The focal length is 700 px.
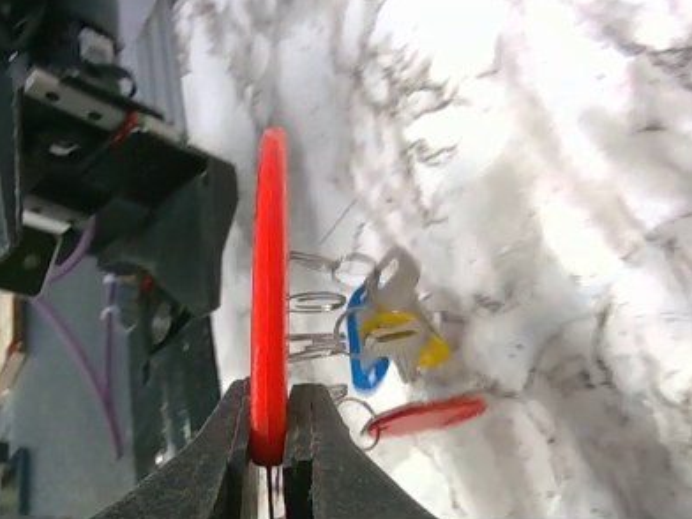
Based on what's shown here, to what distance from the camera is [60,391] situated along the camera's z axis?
27.67 inches

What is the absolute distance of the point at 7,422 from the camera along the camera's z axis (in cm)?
87.6

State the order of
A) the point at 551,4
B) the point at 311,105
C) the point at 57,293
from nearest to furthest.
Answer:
1. the point at 551,4
2. the point at 311,105
3. the point at 57,293

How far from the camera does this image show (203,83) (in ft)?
1.869

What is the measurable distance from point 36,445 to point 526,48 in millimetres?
683

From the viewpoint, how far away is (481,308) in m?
0.275

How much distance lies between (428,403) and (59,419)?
1.743 ft

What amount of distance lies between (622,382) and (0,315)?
93.3cm

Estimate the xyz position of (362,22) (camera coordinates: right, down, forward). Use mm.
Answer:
(9, -131, 394)

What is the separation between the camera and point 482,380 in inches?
10.48

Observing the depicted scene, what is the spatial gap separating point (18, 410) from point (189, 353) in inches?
19.10

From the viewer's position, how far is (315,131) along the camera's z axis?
40.8 centimetres

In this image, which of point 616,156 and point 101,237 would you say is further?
point 101,237

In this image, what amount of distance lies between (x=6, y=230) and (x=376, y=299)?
0.134 m

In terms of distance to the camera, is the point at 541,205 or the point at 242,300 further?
the point at 242,300

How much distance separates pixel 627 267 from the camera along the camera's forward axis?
0.229m

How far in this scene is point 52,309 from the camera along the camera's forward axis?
79.3cm

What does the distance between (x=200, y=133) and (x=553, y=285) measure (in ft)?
1.217

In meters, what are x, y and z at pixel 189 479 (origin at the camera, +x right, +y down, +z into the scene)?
(-0.020, 0.028, 0.087)

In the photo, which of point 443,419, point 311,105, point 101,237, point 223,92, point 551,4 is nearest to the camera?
point 443,419

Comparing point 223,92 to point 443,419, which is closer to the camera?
point 443,419

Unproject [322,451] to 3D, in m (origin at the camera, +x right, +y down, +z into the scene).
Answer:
(-0.003, 0.028, 0.099)

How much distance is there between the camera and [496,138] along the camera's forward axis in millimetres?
290
